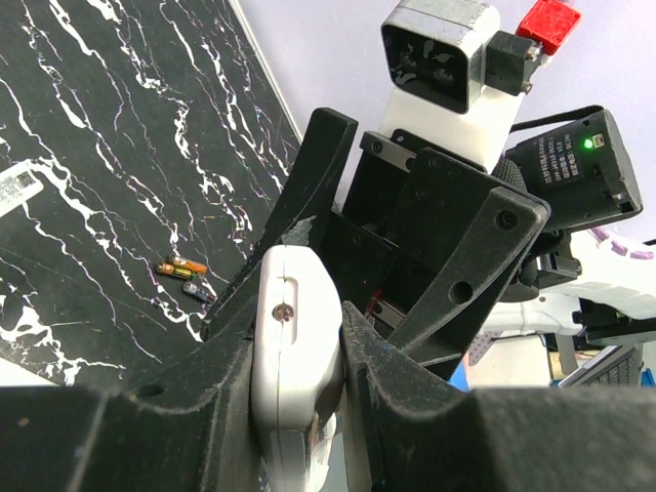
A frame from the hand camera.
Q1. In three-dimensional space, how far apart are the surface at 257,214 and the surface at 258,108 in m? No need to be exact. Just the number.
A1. 0.16

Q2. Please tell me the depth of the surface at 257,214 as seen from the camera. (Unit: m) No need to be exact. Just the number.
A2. 0.58

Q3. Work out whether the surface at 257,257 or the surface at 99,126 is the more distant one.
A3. surface at 99,126

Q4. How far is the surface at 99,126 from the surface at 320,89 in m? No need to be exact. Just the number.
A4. 0.42

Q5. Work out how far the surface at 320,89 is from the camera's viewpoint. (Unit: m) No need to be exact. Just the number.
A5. 0.73

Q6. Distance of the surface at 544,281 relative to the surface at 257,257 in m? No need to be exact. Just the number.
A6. 0.23

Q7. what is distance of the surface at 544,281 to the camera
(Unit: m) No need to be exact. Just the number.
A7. 0.33

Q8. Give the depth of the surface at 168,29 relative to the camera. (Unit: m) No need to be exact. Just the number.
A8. 0.49

